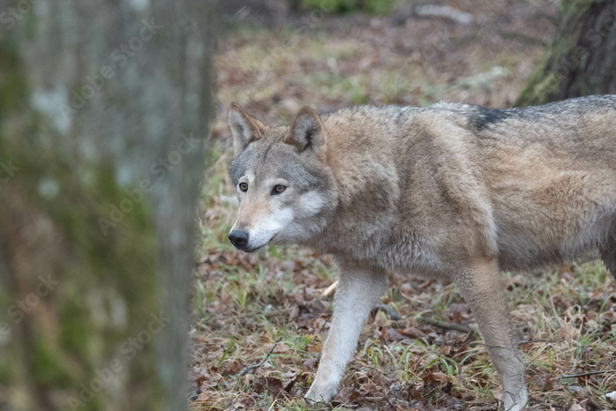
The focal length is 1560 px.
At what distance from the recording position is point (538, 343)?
38.0 ft

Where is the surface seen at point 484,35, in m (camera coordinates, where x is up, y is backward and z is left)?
(2.70, -24.69, -2.81)

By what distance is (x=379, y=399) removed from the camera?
10.1 meters

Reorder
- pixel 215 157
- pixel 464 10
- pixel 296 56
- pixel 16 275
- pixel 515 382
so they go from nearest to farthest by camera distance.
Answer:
pixel 16 275 < pixel 515 382 < pixel 215 157 < pixel 296 56 < pixel 464 10

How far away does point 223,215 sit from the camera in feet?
50.9

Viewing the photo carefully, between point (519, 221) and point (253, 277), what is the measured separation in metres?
3.86

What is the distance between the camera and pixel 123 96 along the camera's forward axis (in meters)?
4.59

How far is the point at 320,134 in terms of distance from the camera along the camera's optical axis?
1048cm

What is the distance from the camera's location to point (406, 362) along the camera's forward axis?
10.6m

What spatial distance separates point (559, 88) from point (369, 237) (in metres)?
5.52

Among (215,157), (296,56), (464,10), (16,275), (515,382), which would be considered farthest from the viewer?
(464,10)

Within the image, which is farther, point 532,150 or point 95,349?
point 532,150

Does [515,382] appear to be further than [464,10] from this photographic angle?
No

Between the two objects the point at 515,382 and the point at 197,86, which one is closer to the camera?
the point at 197,86

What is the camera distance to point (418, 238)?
1020 cm

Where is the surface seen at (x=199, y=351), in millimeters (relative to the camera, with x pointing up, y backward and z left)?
(-1058, -11285, 789)

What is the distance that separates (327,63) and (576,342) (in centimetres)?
1275

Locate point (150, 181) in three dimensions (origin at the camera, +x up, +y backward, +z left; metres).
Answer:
(0.07, -4.73, 0.48)

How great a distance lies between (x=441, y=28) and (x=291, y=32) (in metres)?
2.60

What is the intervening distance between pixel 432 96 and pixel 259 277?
698cm

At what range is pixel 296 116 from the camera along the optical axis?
1031cm

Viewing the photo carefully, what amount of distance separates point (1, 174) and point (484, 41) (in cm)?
2028

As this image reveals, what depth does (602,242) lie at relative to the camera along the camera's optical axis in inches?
422
